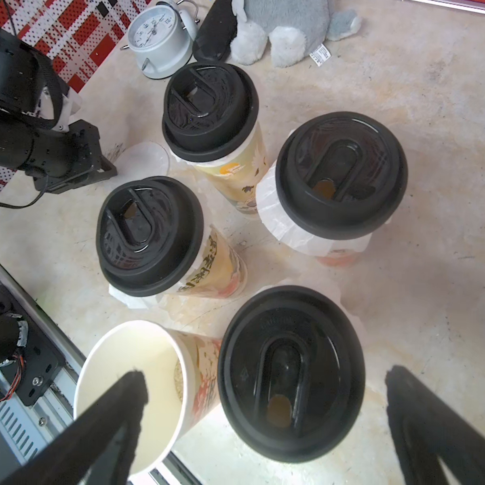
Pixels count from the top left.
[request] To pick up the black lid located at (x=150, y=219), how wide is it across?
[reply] about 82mm
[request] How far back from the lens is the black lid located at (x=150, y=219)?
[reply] about 202mm
